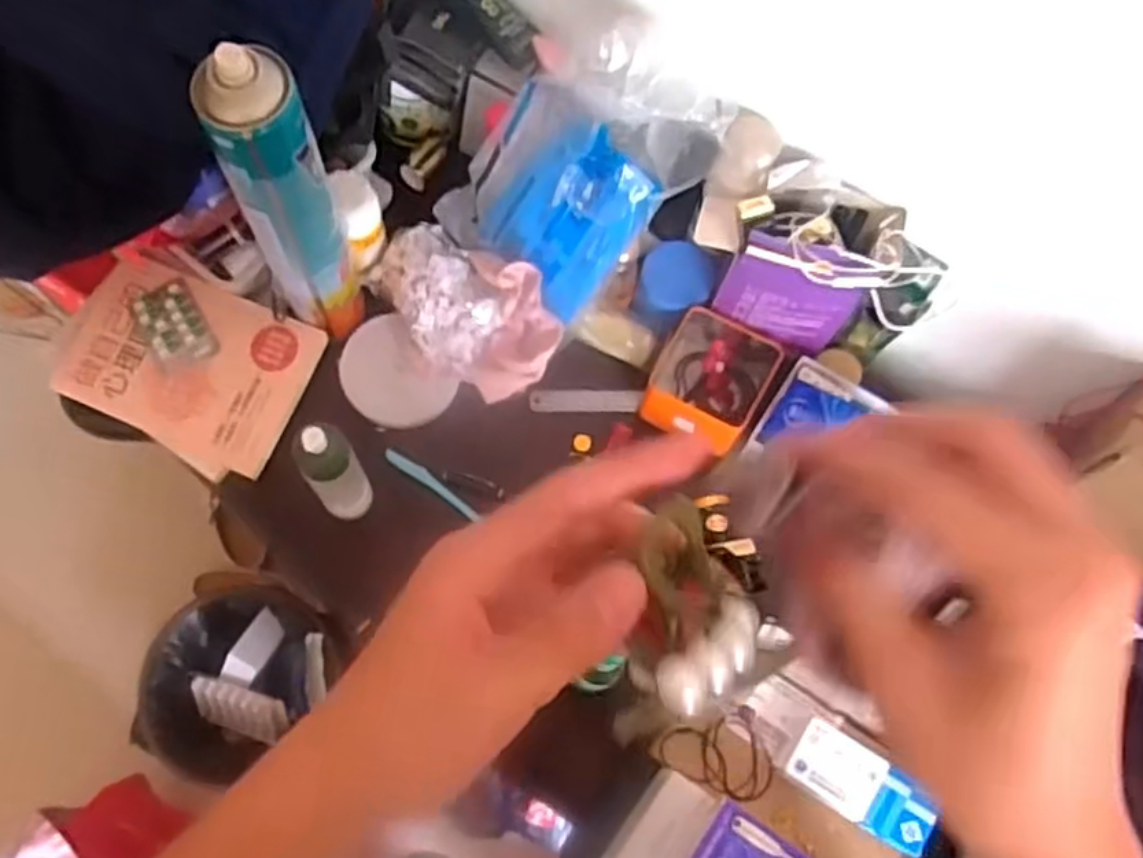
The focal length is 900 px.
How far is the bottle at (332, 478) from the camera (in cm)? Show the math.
Edges: (307, 425), (358, 520)
Actual span ≈ 8.6 cm
Span in the image = √((358 - 307)² + (520 - 425)²) = 108 px
Distance from the camera = focal length · actual span / span in the image = 900 · 8.6 / 108 = 71.7 cm
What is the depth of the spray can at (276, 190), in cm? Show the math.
Edges: (220, 43), (345, 336)
Actual span ≈ 24.1 cm
Span in the image = √((345 - 220)² + (336 - 43)²) = 319 px
Distance from the camera = focal length · actual span / span in the image = 900 · 24.1 / 319 = 68.0 cm
